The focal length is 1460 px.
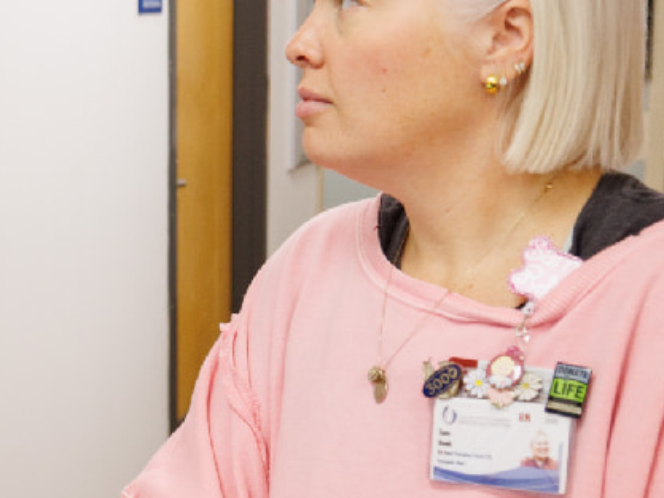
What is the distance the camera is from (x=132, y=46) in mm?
3742

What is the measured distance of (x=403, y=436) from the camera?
3.89ft

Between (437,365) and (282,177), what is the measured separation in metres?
3.84

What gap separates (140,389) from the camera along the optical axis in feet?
13.2

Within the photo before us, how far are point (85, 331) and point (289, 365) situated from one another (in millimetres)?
2395

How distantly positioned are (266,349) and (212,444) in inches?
3.9

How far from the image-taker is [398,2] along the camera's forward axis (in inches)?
46.7

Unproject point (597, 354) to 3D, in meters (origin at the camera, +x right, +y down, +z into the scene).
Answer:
(0.18, 0.07, 1.13)

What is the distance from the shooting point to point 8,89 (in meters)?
3.09

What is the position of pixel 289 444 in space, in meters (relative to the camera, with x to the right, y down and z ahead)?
(-0.04, 0.16, 1.25)

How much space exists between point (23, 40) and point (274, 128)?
1783mm

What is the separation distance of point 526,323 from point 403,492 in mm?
160

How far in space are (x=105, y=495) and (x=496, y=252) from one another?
108 inches

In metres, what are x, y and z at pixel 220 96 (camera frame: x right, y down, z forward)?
(-0.35, -0.47, 4.59)

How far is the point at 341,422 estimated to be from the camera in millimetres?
1211

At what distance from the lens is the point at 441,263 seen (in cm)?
126

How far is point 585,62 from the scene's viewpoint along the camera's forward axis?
1186 mm

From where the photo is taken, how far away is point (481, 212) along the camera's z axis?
4.09ft
